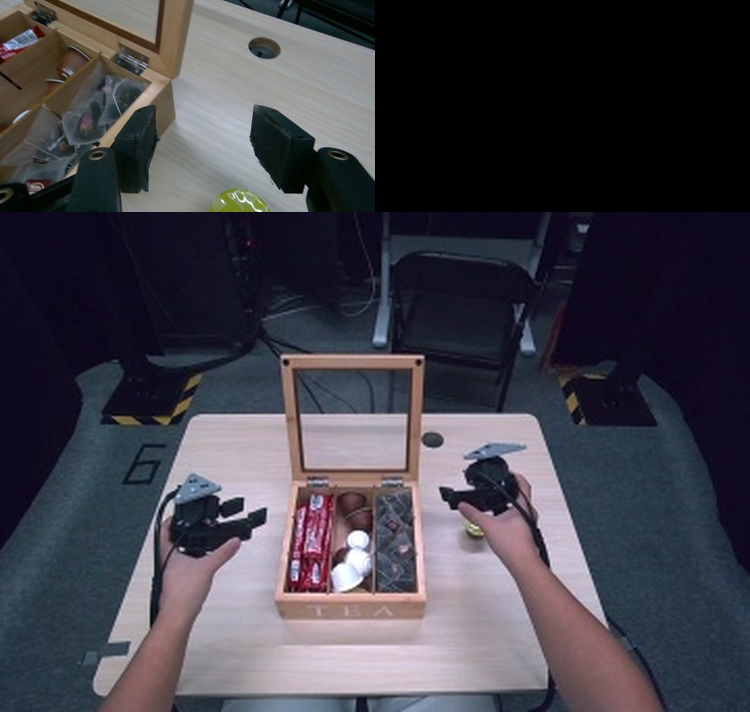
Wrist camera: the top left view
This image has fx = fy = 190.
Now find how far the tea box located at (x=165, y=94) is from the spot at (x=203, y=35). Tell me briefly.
About 17.9cm, straight-line.

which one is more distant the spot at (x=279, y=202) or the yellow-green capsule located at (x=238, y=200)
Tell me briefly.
My answer is the spot at (x=279, y=202).

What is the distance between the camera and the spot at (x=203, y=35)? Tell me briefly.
About 31.7cm.

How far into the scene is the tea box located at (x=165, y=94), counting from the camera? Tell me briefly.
Around 18.0cm.

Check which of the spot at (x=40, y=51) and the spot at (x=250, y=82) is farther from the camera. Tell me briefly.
The spot at (x=250, y=82) is more distant.

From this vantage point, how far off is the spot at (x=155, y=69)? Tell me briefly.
Close to 18.1cm.

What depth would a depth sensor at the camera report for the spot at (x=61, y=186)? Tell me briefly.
About 6.2cm.

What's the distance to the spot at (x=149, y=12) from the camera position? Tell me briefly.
About 35.0cm from the camera.

